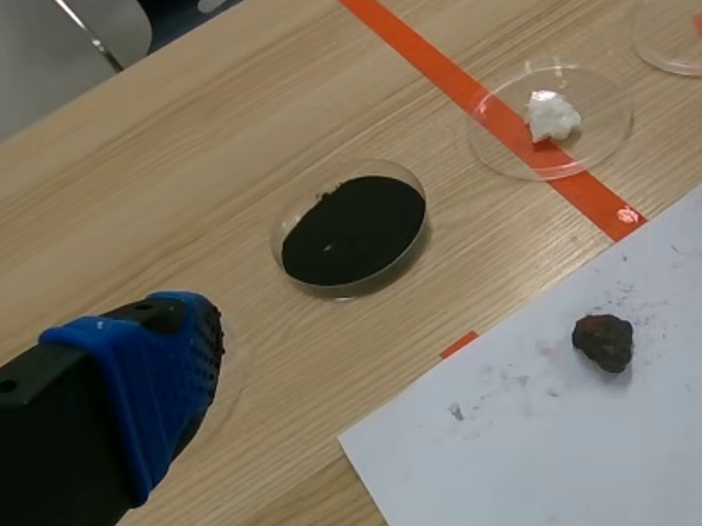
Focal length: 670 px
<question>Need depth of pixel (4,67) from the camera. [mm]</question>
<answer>Approximately 1116 mm.</answer>
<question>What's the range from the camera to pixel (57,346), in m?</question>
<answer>Roughly 0.088 m from the viewpoint.</answer>
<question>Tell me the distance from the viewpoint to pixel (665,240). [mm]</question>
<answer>Its depth is about 304 mm.</answer>
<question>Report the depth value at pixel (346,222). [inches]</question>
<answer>Depth: 14.9 in.</answer>
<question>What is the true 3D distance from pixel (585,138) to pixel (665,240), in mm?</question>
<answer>Roughly 83 mm.</answer>
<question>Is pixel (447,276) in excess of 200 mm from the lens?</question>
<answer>yep</answer>
